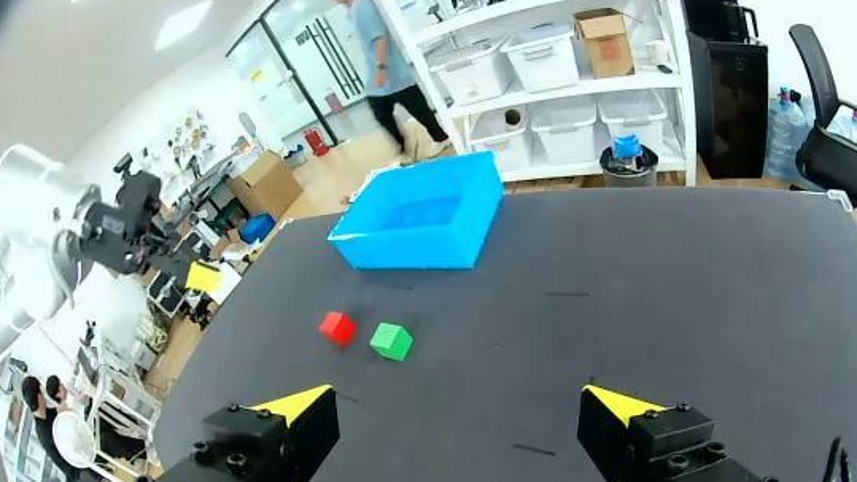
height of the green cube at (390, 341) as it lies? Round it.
3 centimeters
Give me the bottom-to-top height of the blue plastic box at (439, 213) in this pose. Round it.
7 centimeters
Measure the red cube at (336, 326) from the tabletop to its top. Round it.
3 centimeters
